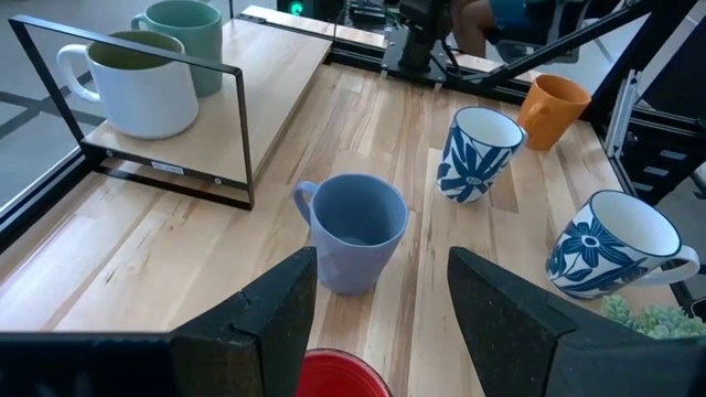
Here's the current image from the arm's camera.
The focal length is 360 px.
(1) In end-effector terms, how much left/right and up/down until the tool tip points at the red mug near column 343, row 378 (centimeters)?
Solution: 1.8 centimetres left and 14.0 centimetres down, roughly.
(2) Is 70 centimetres more than the distance from the fingertips to the blue-grey mug near column 353, row 231?
Solution: yes
(3) Along the line the hand is pointing, how far ahead of the fingertips does the red mug near column 343, row 378 lie (centimeters)?
Solution: Roughly 8.9 centimetres ahead of the tips.
